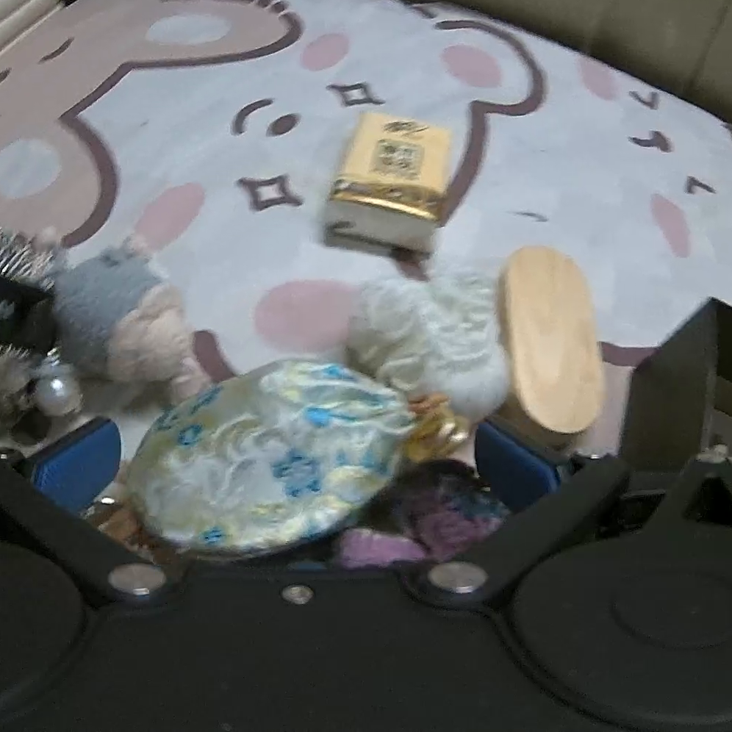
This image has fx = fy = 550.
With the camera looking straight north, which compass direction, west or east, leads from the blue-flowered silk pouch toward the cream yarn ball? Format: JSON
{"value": "east"}
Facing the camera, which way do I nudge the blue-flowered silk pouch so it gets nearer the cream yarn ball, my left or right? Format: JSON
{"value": "left"}
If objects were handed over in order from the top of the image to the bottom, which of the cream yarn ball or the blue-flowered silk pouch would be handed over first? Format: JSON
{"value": "the cream yarn ball"}
